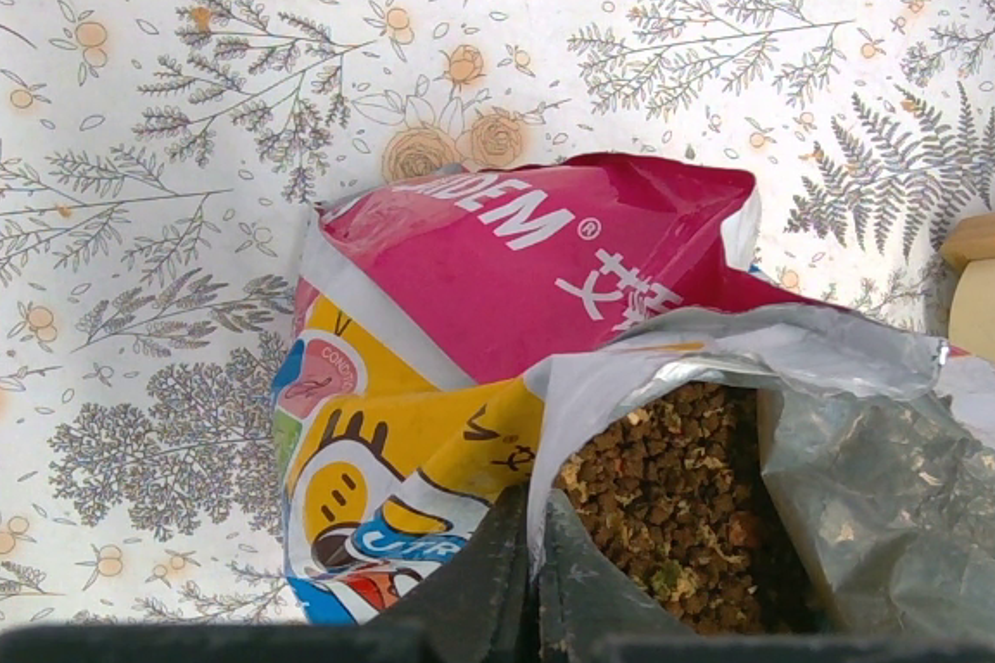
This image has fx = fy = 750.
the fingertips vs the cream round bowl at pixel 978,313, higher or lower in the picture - lower
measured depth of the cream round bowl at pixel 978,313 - 41 centimeters
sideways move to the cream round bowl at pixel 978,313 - 24 centimeters to the right
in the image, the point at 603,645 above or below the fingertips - below
